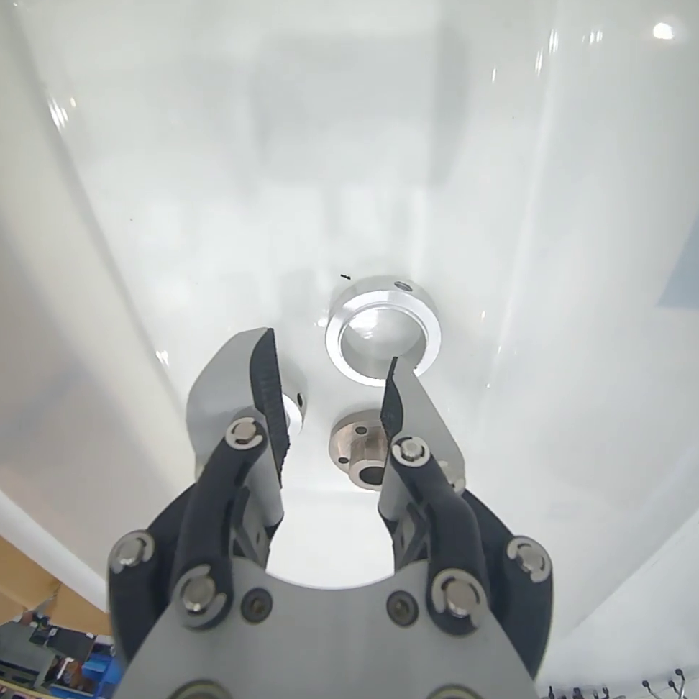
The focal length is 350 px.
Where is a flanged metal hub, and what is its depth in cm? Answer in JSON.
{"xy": [359, 450], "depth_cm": 18.9}
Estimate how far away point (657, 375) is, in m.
0.161
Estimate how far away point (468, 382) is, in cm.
17.5
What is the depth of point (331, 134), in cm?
11.6
